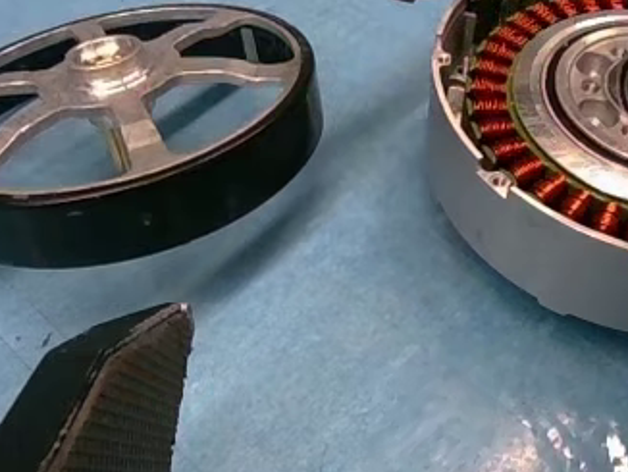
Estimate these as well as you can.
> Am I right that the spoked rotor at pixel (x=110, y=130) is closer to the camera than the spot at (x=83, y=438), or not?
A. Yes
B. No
B
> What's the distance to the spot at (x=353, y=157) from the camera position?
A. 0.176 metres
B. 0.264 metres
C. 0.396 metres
A
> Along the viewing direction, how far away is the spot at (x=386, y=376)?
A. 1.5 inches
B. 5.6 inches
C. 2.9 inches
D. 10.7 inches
B
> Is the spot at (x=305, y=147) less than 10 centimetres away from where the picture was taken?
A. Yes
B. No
B
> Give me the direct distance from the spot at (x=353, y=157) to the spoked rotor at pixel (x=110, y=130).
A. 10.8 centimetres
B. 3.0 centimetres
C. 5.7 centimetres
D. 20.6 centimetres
C
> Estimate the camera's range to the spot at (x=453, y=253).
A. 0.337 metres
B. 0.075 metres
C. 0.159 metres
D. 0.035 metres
C
